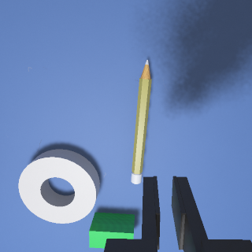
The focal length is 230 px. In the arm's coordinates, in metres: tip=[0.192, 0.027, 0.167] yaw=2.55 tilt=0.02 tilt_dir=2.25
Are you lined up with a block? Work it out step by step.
Block: at (110, 228)
Spot straight below the gripper: (155, 139)
Offset right in the image: about -0.044 m
Offset up in the image: about -0.083 m
Image right, in the arm's axes = (cos(yaw), sin(yaw)) = (cos(2.55), sin(2.55)) = (-0.830, 0.558)
Image up, in the arm's axes = (-sin(yaw), cos(yaw)) = (-0.558, -0.830)
Move = offset right * image right + offset up * image up = -0.044 * (-0.830, 0.558) + (-0.083) * (-0.558, -0.830) = (0.083, 0.044) m
New position = tip + move = (0.192, 0.027) + (0.083, 0.044) = (0.275, 0.071) m
Distance to move = sqrt(0.083^2 + 0.044^2) = 0.094 m
Lined up (within 0.02 m)? 0.094 >= 0.02, so no
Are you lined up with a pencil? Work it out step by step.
Pencil: at (141, 124)
Spot straight below the gripper: (155, 139)
Offset right in the image: about -0.013 m
Offset up in the image: about 0.016 m
Image right, in the arm's axes = (cos(yaw), sin(yaw)) = (cos(2.55), sin(2.55)) = (-0.830, 0.558)
Image up, in the arm's axes = (-sin(yaw), cos(yaw)) = (-0.558, -0.830)
Move = offset right * image right + offset up * image up = -0.013 * (-0.830, 0.558) + 0.016 * (-0.558, -0.830) = (0.002, -0.021) m
New position = tip + move = (0.192, 0.027) + (0.002, -0.021) = (0.194, 0.006) m
Distance to move = sqrt(0.002^2 + (-0.021)^2) = 0.021 m
Lined up (within 0.02 m)? 0.021 >= 0.02, so no
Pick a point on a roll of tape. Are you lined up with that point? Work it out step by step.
Roll of tape: at (52, 200)
Spot straight below the gripper: (155, 139)
Offset right in the image: about -0.101 m
Offset up in the image: about -0.058 m
Image right, in the arm's axes = (cos(yaw), sin(yaw)) = (cos(2.55), sin(2.55)) = (-0.830, 0.558)
Image up, in the arm's axes = (-sin(yaw), cos(yaw)) = (-0.558, -0.830)
Move = offset right * image right + offset up * image up = -0.101 * (-0.830, 0.558) + (-0.058) * (-0.558, -0.830) = (0.116, -0.008) m
New position = tip + move = (0.192, 0.027) + (0.116, -0.008) = (0.308, 0.019) m
Distance to move = sqrt(0.116^2 + (-0.008)^2) = 0.116 m
Lined up (within 0.02 m)? 0.116 >= 0.02, so no
